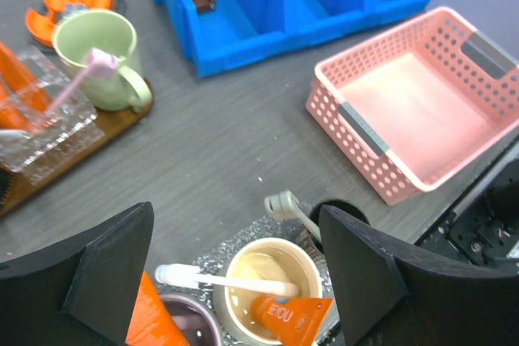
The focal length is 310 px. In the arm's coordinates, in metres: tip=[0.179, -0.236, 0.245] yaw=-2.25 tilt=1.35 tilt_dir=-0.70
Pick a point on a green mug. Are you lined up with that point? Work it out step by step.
Green mug: at (95, 28)
Spot straight below the gripper: (211, 283)
Offset right in the image ~ -0.156 m
Offset up in the image ~ 0.273 m
Image right, in the arm's axes = (cos(yaw), sin(yaw)) = (cos(-2.25), sin(-2.25)) = (-0.628, -0.778)
Image up, in the arm's axes = (-sin(yaw), cos(yaw)) = (0.778, -0.628)
Move = offset right * image right + offset up * image up = -0.156 * (-0.628, -0.778) + 0.273 * (0.778, -0.628) = (0.310, -0.050) m
Target = tip + move = (0.179, -0.236) + (0.310, -0.050) = (0.489, -0.286) m
Length of the move = sqrt(0.310**2 + (-0.050)**2) = 0.314 m
Lined up (within 0.02 m)? 0.314 >= 0.02, so no
